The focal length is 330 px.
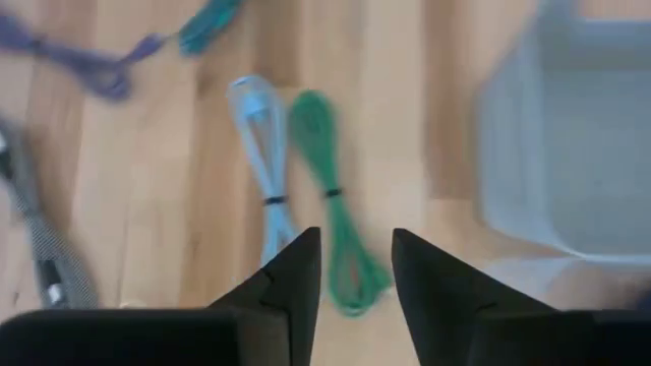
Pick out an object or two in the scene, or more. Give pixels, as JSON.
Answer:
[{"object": "light blue cable", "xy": [267, 174]}, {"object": "green cable", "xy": [336, 207]}]

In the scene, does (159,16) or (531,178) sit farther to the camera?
(159,16)

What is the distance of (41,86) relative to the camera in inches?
10.12

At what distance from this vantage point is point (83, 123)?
0.253 m

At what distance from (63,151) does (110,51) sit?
8.6cm

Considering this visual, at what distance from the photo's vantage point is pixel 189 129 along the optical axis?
250 millimetres

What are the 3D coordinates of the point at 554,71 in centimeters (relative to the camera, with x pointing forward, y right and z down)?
(23.3, 16.1, -8.0)

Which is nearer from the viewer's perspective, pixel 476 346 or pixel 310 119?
pixel 476 346

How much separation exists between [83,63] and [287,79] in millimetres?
153

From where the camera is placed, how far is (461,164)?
0.787 ft

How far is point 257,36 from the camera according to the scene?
10.08 inches

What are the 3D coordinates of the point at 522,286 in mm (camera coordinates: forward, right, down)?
(227, 134, 70)

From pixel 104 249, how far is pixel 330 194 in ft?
0.560

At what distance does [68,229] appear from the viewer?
0.800 feet

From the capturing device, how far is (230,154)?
0.246 metres

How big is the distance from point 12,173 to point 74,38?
0.114 meters

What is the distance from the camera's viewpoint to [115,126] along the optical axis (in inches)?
9.91

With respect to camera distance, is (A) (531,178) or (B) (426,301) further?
(A) (531,178)
